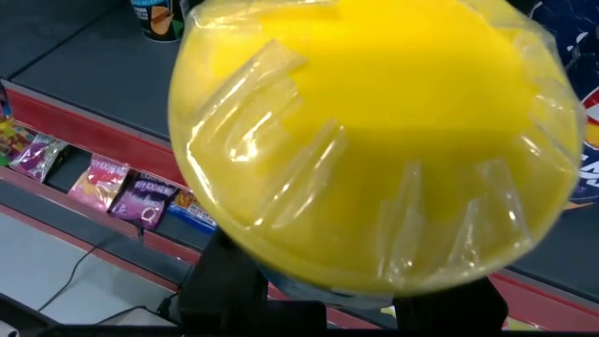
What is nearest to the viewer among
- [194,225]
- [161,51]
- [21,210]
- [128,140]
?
[128,140]

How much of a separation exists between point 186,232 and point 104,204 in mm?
206

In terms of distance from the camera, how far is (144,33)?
1.273 ft

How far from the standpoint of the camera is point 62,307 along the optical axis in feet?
3.424

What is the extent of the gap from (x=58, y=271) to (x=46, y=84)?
104.0 cm

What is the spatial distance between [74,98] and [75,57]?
7.3 centimetres

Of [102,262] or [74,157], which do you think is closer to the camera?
[74,157]

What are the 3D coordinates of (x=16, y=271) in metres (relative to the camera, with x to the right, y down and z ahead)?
(-0.980, 0.351, 1.079)

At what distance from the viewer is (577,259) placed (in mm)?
261

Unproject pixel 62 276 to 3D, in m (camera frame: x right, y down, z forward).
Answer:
(-0.827, 0.370, 1.081)

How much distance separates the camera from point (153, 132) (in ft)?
1.010

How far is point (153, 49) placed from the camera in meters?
0.380

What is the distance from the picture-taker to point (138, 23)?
408 mm

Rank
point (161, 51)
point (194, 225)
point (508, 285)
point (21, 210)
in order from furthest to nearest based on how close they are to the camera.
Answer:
point (21, 210), point (194, 225), point (161, 51), point (508, 285)

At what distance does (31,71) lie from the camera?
35.0cm

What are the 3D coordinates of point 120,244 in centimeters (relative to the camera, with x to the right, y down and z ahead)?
(-59.8, 24.9, 103.4)

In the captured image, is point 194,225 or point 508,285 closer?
point 508,285

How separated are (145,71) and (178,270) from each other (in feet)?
2.675

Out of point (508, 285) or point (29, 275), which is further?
point (29, 275)

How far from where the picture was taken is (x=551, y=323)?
262 mm

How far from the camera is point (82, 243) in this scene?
41.81 inches

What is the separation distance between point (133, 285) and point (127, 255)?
0.422ft

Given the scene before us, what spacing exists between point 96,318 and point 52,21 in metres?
1.003
